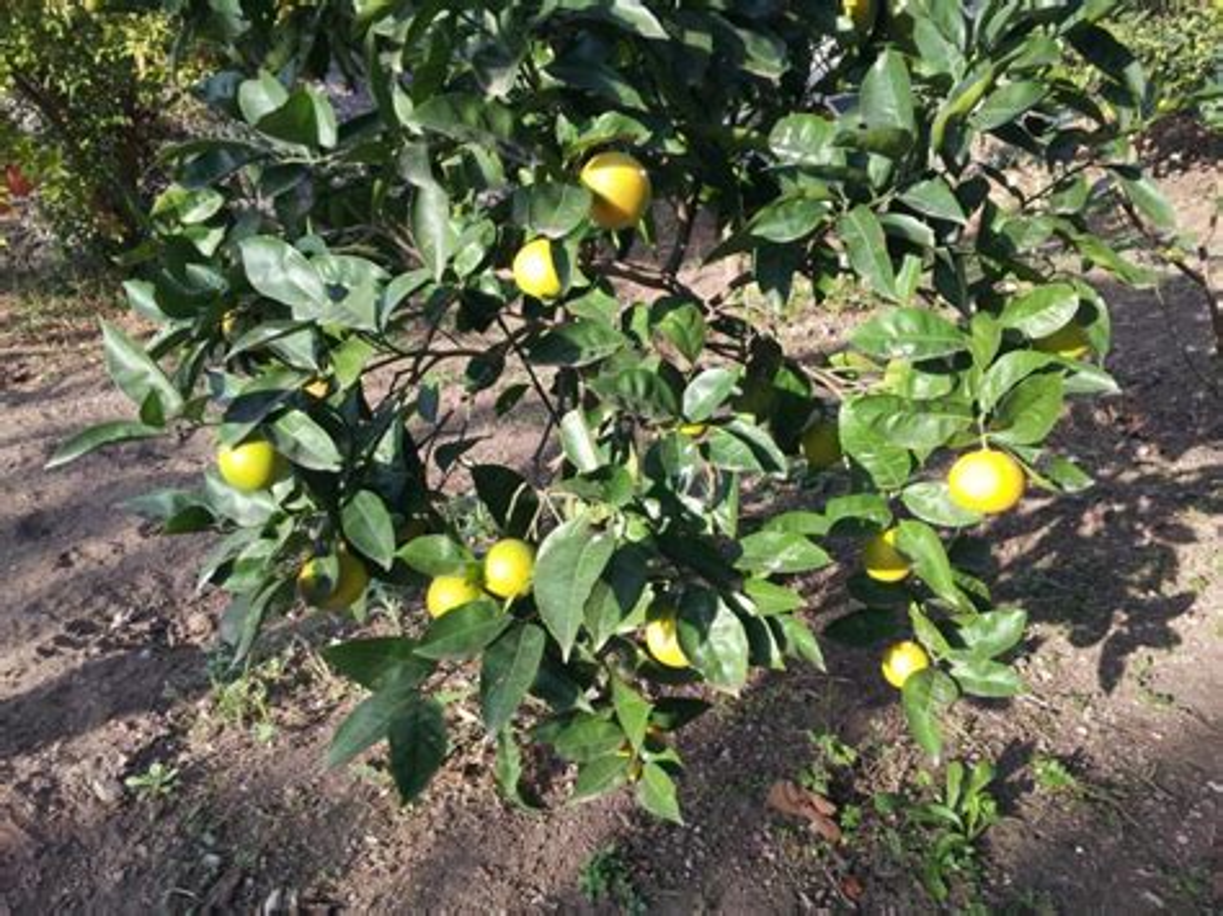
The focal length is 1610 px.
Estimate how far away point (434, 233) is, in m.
1.30
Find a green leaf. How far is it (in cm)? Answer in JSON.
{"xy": [568, 576], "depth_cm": 122.6}
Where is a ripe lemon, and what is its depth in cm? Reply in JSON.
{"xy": [617, 189], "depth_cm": 127.2}
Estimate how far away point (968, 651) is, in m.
1.57
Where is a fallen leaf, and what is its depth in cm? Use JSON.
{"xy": [806, 808], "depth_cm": 183.7}
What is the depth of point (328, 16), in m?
1.46
